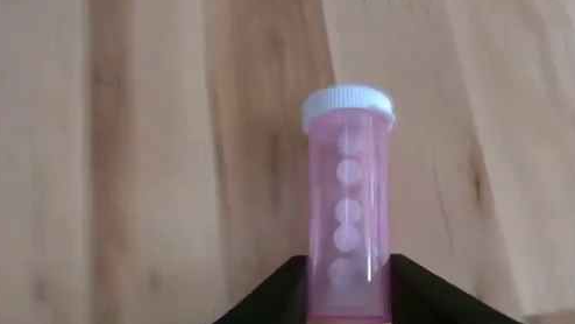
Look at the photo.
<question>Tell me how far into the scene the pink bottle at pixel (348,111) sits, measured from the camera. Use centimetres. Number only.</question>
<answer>10.4</answer>
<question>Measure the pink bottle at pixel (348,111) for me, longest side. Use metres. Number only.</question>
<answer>0.063</answer>
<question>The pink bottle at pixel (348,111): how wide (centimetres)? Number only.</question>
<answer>2.1</answer>
